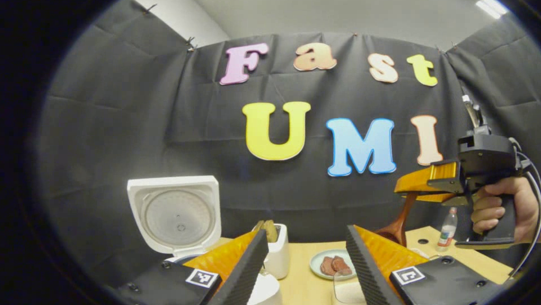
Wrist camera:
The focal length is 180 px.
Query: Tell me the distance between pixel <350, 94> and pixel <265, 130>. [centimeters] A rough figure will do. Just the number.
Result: 50
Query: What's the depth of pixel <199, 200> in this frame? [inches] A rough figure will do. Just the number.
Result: 18
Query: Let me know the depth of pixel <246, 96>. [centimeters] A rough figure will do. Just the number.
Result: 98
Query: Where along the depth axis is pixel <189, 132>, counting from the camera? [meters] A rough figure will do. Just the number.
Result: 1.01
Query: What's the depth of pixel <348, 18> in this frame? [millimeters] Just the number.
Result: 1539
